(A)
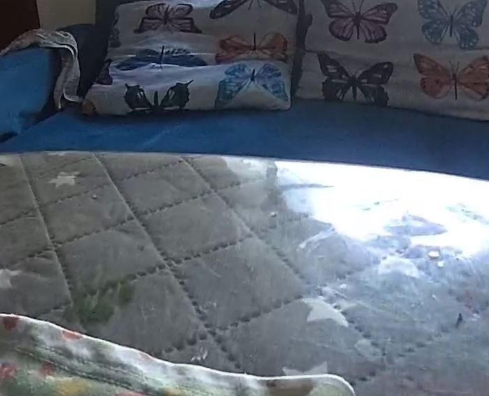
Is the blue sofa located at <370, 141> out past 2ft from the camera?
Yes
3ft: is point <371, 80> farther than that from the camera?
Yes
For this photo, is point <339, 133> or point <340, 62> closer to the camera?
Point <339, 133>
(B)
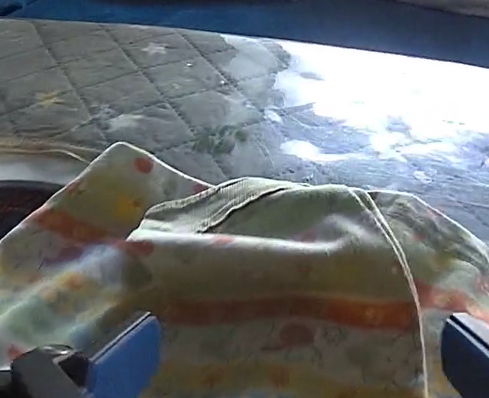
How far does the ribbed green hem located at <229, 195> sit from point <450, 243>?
0.4ft
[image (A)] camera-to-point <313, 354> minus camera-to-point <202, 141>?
-3.4ft
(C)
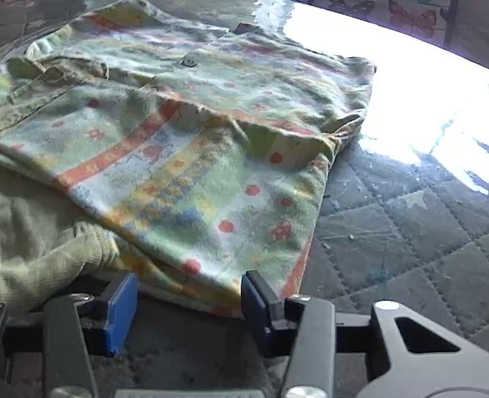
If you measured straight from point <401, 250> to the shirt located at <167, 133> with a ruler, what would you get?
0.5ft
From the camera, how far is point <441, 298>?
0.7ft
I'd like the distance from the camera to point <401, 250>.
0.7ft
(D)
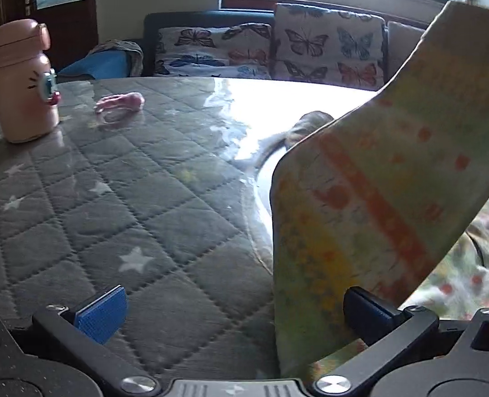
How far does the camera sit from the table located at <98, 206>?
0.8ft
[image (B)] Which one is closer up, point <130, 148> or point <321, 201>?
Point <321, 201>
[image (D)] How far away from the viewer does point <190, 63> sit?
5.1ft
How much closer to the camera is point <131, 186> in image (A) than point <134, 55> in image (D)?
3.8ft
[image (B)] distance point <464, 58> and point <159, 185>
3.6ft
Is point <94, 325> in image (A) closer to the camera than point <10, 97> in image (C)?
Yes
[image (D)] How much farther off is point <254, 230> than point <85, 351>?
0.6ft
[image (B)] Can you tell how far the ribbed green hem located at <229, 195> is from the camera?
0.9ft
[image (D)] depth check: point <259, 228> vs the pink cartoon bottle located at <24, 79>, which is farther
The pink cartoon bottle located at <24, 79>
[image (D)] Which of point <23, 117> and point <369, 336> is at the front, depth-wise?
Point <369, 336>
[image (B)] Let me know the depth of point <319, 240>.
0.7ft
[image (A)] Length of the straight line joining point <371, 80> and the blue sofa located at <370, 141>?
1.0ft
